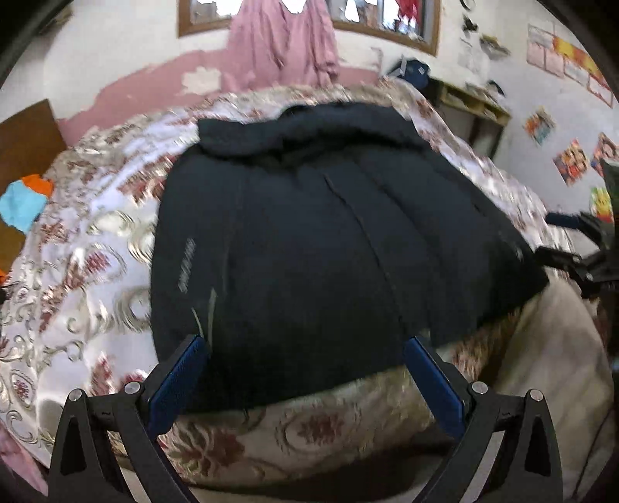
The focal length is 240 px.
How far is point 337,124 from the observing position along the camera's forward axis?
0.339 m

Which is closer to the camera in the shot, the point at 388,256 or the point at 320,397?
the point at 320,397

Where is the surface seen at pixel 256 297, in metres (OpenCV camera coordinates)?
(-0.040, 0.022, 0.191)

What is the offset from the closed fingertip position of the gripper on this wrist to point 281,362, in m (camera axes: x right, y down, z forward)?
(-0.018, 0.036, 0.043)

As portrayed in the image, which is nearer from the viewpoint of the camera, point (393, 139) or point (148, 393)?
point (148, 393)

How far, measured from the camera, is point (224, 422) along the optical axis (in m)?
0.165

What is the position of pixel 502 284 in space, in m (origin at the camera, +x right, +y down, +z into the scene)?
(0.237, 0.017, 0.214)

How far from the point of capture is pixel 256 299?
0.623ft

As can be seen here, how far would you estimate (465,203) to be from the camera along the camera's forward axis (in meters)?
0.273

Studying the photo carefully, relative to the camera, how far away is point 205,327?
0.576ft

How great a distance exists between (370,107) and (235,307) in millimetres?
593

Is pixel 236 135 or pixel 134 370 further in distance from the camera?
pixel 236 135

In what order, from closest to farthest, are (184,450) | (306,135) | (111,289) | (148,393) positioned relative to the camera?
(148,393) < (184,450) < (111,289) < (306,135)

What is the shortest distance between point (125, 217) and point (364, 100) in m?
1.277

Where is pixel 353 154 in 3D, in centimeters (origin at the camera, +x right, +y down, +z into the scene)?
(7.7, -18.8, 34.9)

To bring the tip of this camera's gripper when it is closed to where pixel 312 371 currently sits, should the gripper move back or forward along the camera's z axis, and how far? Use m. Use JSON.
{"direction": "forward", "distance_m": 0.045}

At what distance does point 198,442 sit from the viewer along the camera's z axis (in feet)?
0.481

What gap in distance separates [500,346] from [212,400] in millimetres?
365

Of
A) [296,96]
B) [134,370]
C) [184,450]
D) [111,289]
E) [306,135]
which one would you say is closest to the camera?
[184,450]

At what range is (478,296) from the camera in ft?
0.663

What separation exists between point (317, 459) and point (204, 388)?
4.83 inches

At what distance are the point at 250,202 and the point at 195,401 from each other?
8.18 inches

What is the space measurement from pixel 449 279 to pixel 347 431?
0.588 feet

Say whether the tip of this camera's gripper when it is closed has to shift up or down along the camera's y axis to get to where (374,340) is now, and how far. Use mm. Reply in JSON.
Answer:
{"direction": "down", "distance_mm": 24}

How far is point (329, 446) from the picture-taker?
178 mm

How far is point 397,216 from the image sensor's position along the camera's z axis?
253 mm

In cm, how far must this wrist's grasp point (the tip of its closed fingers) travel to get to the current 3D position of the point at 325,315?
6.2
